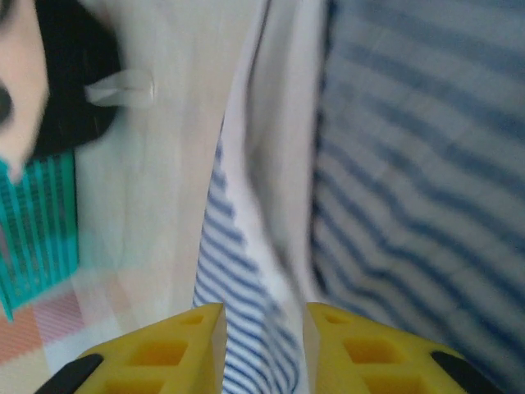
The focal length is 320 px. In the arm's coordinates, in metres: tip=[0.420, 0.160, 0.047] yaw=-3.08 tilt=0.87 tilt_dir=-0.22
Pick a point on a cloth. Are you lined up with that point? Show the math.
Cloth: at (411, 245)
Spot straight below the gripper: (332, 282)
Gap right in the image ≈ 0.026 m
Gap up in the image ≈ 0.021 m
Image right, in the arm's axes = (cos(yaw), sin(yaw)) = (cos(-3.08), sin(-3.08)) = (-0.998, -0.062)
Image up, in the arm's axes = (-sin(yaw), cos(yaw)) = (0.062, -0.998)
Move = gap right · image right + gap up · image up = 0.026 · (-0.998, -0.062) + 0.021 · (0.062, -0.998) = (-0.025, -0.023) m
New position = tip + move = (0.420, 0.160) + (-0.025, -0.023) = (0.395, 0.137) m
Distance to move = √((-0.025)² + (-0.023)²) = 0.034 m
Lined up (within 0.02 m)? 0.034 ≥ 0.02, so no
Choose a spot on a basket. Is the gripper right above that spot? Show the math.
Basket: at (38, 238)
Spot straight below the gripper: (332, 282)
Gap right in the image ≈ -0.423 m
Gap up in the image ≈ -0.090 m (measured in the arm's xy plane; from this camera angle, the point appears above the landing spot)
Image right, in the arm's axes = (cos(yaw), sin(yaw)) = (cos(-3.08), sin(-3.08)) = (-0.998, -0.062)
Image up, in the arm's axes = (-sin(yaw), cos(yaw)) = (0.062, -0.998)
Move = gap right · image right + gap up · image up = -0.423 · (-0.998, -0.062) + (-0.090) · (0.062, -0.998) = (0.417, 0.116) m
New position = tip + move = (0.420, 0.160) + (0.417, 0.116) = (0.837, 0.276) m
Distance to move = √(0.417² + 0.116²) = 0.433 m
Lined up (within 0.02 m)? 0.433 ≥ 0.02, so no
